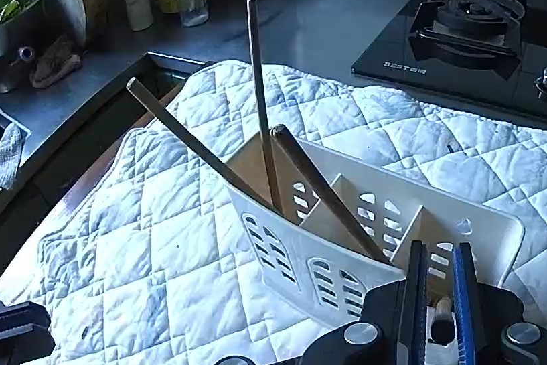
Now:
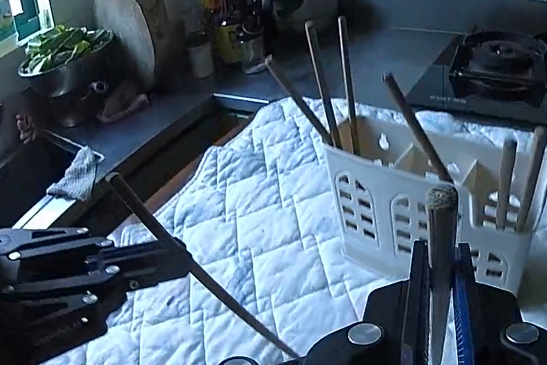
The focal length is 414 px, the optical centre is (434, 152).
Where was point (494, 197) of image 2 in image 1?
[444, 246]
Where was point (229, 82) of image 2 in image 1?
[167, 36]
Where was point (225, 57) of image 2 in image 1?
[164, 7]
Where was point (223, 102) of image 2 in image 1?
[158, 61]
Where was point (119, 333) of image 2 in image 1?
out of view
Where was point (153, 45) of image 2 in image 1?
[83, 1]
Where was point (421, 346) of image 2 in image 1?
on the gripper
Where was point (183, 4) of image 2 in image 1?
out of view
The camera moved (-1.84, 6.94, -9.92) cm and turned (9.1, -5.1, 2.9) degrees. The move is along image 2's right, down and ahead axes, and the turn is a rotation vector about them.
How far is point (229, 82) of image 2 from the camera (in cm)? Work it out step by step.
Same point in image 1: (167, 36)
Lens distortion: too large to triangulate
Depth by eye ≈ 86.6 cm
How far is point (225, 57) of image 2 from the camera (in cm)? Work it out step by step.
Same point in image 1: (164, 7)
Lens distortion: too large to triangulate
Depth by eye ≈ 92.3 cm
